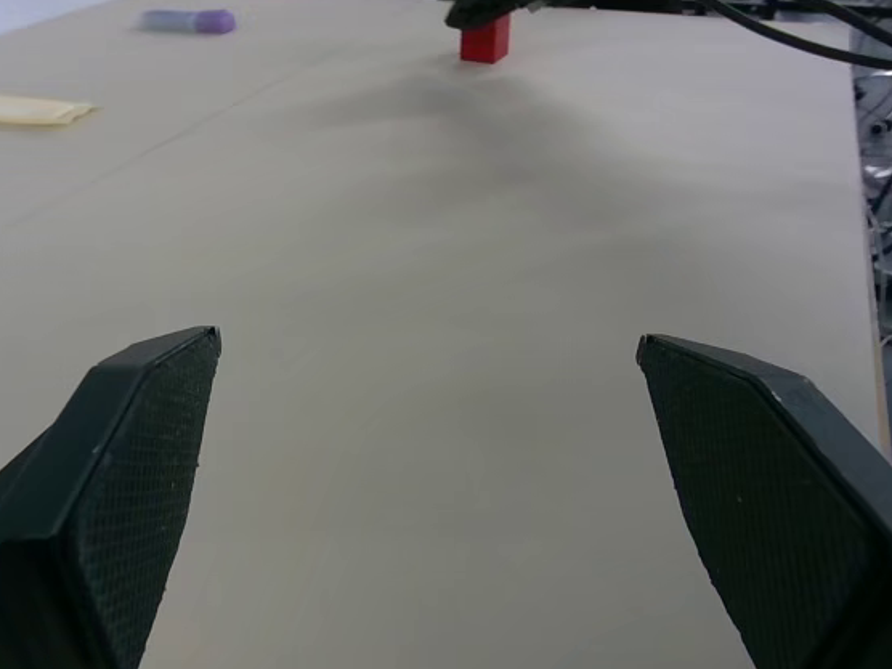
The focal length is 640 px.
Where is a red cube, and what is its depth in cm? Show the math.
Pixel: (483, 39)
Edge pixels: (461, 39), (509, 39)
Span in the image = 509 − 461 = 48 px
Real span ≈ 4.1 cm
Depth = focal length × real span / span in the image = 640 × 4.1 / 48 = 54.7 cm
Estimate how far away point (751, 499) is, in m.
0.073
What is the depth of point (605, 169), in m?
0.366
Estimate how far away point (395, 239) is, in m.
0.318
